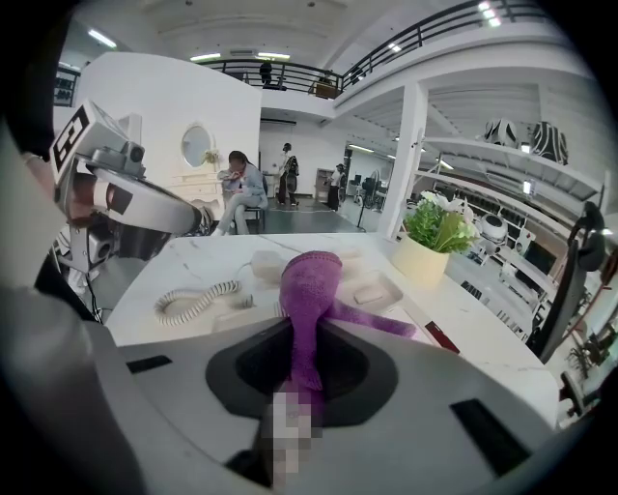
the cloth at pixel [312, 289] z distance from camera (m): 0.11
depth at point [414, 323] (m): 0.11
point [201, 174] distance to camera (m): 1.72
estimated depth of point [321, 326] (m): 0.09
